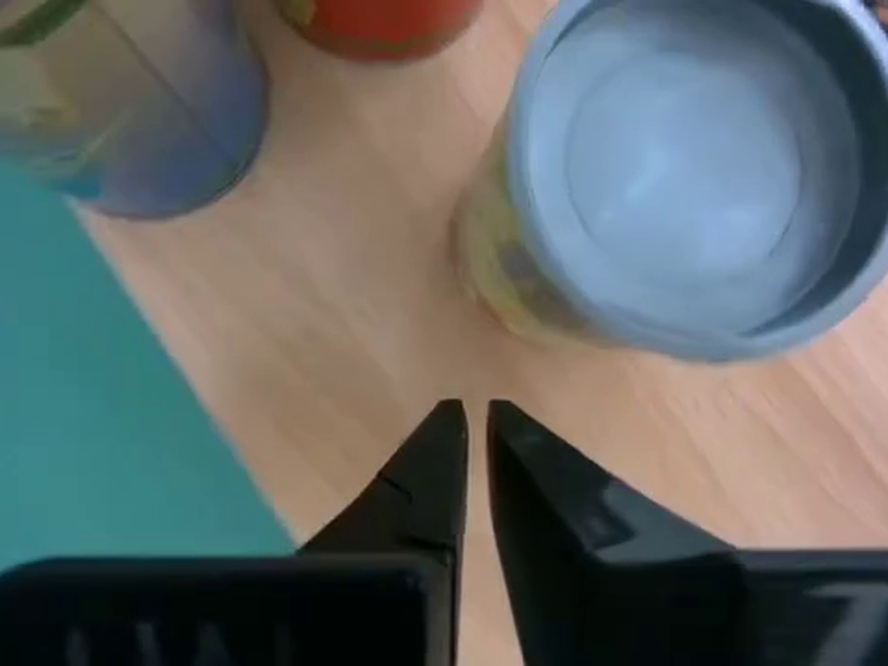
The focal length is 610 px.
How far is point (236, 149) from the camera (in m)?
0.16
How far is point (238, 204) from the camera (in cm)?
17.2
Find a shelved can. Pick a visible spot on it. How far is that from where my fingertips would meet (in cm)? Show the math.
Where the fingertips would meet: pixel (489, 434), depth ≈ 10.9 cm
Shelved can: pixel (393, 43), depth ≈ 16.1 cm
Forward = object depth − fingertip depth = 16.1 − 10.9 = 5.2 cm
Right of the fingertips ≈ -2.0 cm
Down from the fingertips ≈ -9.5 cm
Total distance = √(forward² + right² + down²) = √(5.2² + (-2.0)² + (-9.5)²) = 11.0 cm
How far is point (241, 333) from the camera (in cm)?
17.1
